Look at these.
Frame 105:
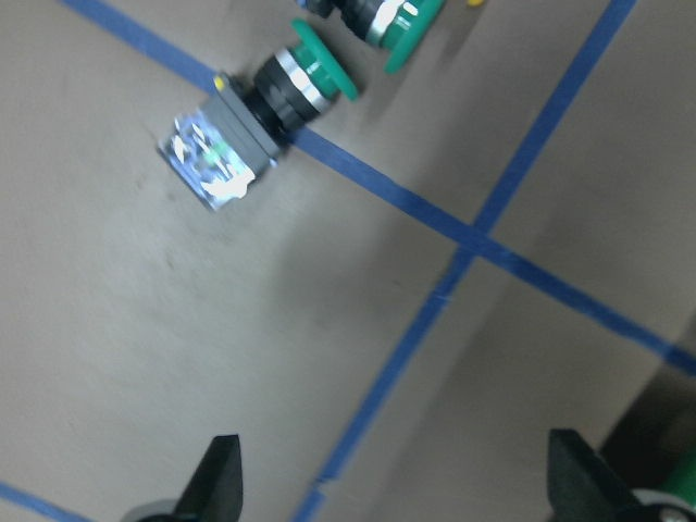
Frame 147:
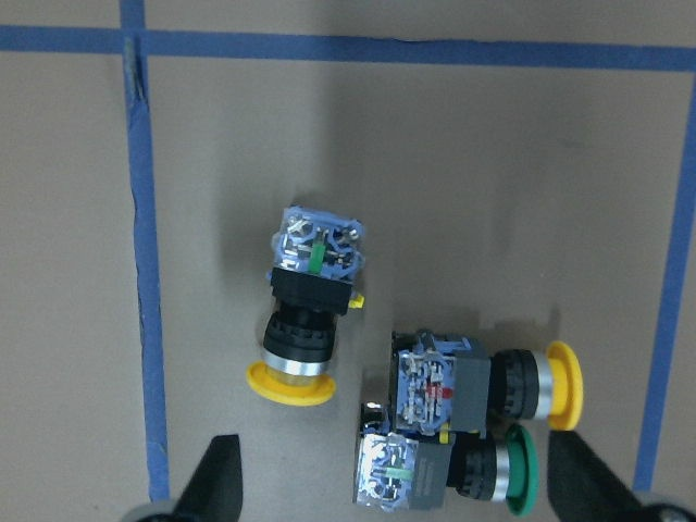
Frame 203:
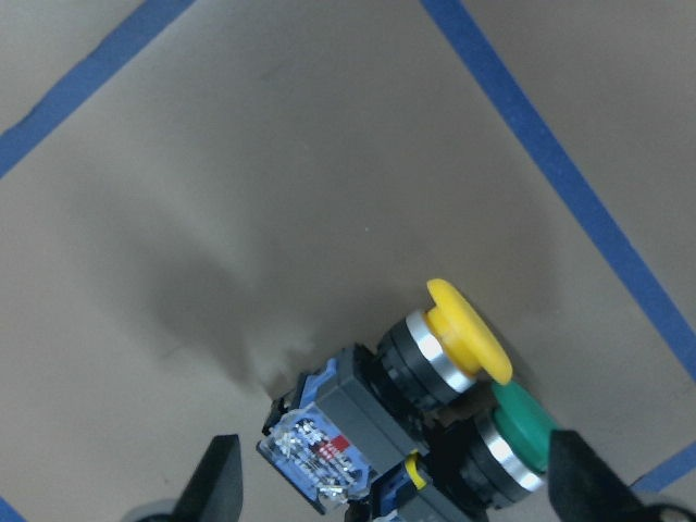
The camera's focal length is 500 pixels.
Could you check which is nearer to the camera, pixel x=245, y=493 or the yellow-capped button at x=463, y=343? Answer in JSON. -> {"estimate": "yellow-capped button at x=463, y=343"}
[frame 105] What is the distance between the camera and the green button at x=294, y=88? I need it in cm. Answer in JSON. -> {"estimate_cm": 21.1}
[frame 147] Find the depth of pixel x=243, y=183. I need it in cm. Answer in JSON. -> {"estimate_cm": 22.1}
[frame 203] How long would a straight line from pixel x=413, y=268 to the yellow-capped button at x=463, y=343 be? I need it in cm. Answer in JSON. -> {"estimate_cm": 3.5}
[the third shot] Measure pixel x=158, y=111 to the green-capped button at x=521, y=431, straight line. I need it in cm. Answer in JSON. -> {"estimate_cm": 15.7}
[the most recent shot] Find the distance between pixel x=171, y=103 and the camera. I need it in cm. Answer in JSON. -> {"estimate_cm": 16.7}
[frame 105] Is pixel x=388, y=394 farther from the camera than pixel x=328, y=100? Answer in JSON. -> {"estimate": true}
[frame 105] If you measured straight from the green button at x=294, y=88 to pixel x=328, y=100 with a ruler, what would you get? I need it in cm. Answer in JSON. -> {"estimate_cm": 1.8}
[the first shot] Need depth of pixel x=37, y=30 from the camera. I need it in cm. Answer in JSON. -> {"estimate_cm": 22.6}
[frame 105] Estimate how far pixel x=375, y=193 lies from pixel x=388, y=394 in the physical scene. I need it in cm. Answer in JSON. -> {"estimate_cm": 10.8}
